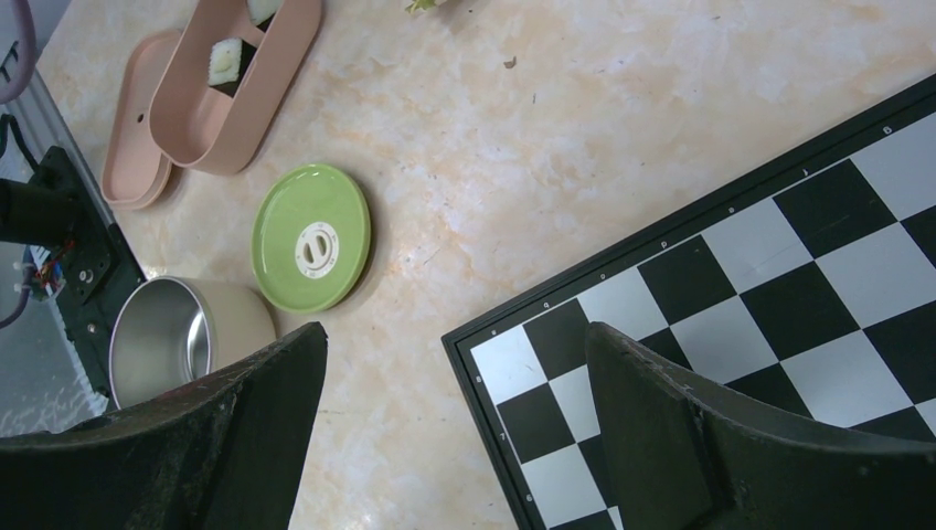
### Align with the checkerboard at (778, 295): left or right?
Right for the checkerboard.

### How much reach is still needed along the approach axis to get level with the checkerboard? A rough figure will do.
About 5 cm along the axis.

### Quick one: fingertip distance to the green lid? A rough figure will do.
25 cm from the fingertips.

